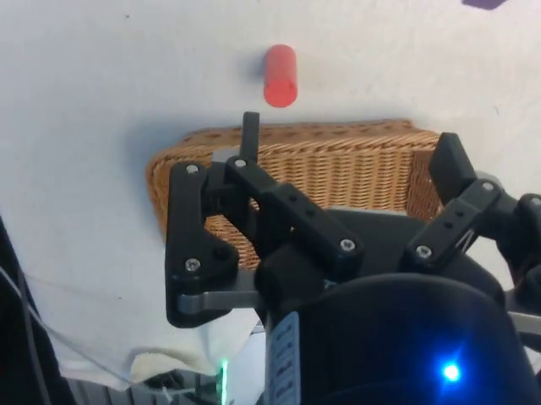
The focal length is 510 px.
- distance camera to point [174, 333]: 31 inches
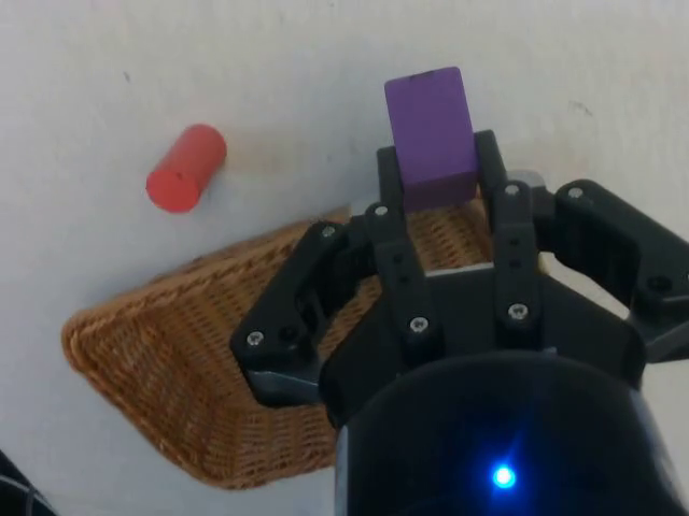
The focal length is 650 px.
- distance camera to point [159, 237]: 18 inches
